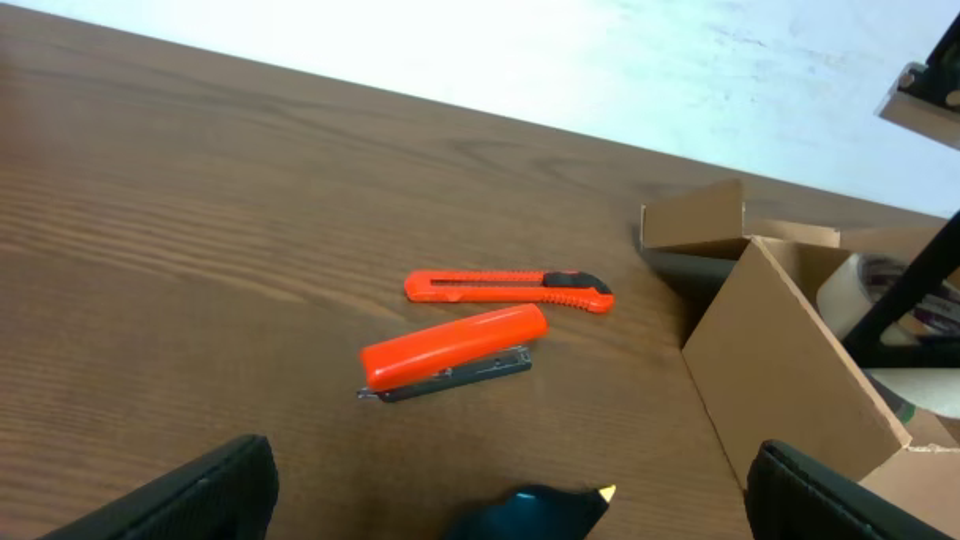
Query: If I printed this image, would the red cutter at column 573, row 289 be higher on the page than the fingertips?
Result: yes
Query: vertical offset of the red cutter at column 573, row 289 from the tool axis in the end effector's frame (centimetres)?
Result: down by 9.0 centimetres
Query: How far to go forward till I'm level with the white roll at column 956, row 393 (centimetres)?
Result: 11.0 centimetres
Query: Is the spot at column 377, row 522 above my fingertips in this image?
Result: no
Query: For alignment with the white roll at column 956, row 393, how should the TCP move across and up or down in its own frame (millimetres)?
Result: right by 198 millimetres, then down by 70 millimetres
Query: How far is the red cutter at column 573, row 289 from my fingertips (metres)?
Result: 0.272 metres
